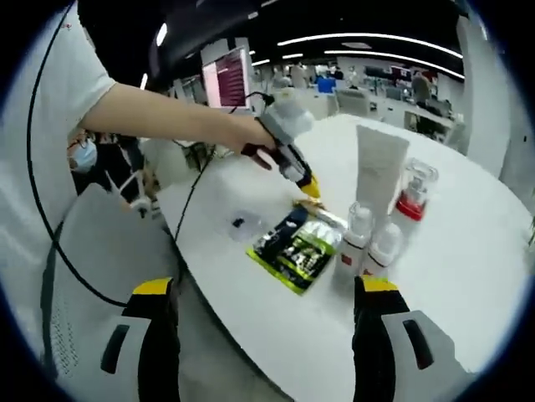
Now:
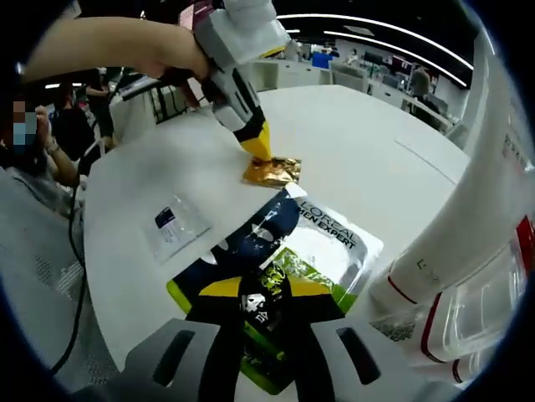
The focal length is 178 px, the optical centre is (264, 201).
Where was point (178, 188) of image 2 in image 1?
[241, 207]
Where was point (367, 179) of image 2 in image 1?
[350, 193]
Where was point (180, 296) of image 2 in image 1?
[254, 255]
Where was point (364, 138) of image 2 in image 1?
[353, 165]
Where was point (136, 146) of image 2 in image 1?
[196, 182]
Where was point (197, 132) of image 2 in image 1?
[242, 173]
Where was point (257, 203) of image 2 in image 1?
[287, 212]
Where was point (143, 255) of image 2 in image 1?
[228, 241]
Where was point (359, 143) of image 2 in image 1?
[349, 170]
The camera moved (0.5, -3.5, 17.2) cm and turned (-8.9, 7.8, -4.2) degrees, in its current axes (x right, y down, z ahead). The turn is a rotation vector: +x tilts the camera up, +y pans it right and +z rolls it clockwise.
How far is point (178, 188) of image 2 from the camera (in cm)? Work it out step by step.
In image 1: (241, 207)
Lens distortion: too large to triangulate
Estimated depth ~ 19.9 cm
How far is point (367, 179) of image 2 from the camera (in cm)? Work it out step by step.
In image 1: (350, 193)
Lens distortion: too large to triangulate
Estimated depth ~ 21.1 cm
